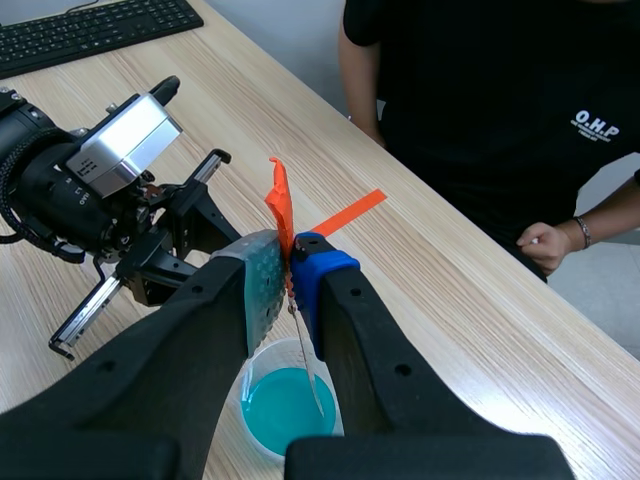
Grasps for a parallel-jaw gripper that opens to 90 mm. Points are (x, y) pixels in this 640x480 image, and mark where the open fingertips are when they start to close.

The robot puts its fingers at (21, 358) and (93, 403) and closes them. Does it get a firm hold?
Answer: No

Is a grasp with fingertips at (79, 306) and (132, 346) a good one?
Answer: Yes

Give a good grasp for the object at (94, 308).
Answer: [[71, 308], [133, 353]]

